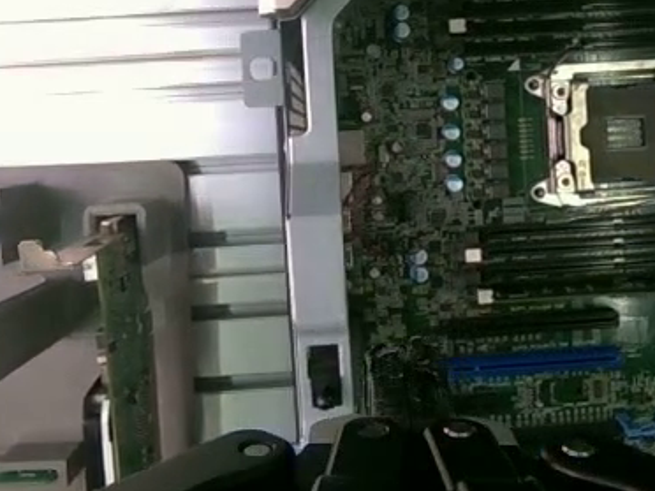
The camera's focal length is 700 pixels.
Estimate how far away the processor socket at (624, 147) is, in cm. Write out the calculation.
Physical size ~ 7.4 cm
Opposite edges: (620, 62), (628, 205)
Size in pixels = sqrt((628 - 620)**2 + (205 - 62)**2) = 143 px
Distance = focal length * physical size / size in pixels = 700 * 7.4 / 143 = 36.2 cm
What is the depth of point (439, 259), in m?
0.360
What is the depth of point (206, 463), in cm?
9.6
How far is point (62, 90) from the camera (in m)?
0.372
